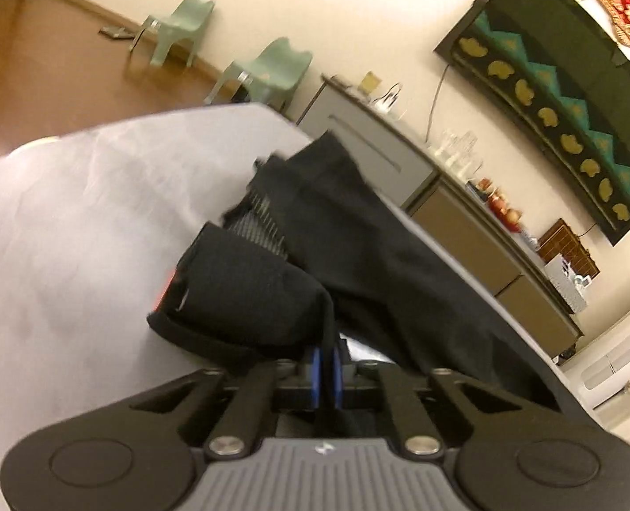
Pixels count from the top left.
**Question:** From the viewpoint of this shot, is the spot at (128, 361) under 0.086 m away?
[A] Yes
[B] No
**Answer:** [B]

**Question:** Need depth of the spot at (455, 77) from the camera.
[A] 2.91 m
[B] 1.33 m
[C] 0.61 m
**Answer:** [B]

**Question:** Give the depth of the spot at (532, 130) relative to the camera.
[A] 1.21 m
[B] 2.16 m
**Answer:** [A]

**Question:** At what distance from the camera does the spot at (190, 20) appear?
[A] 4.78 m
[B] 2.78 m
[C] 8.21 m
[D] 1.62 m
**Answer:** [D]

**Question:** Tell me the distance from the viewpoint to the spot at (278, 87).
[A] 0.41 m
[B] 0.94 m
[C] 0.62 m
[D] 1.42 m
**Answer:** [D]

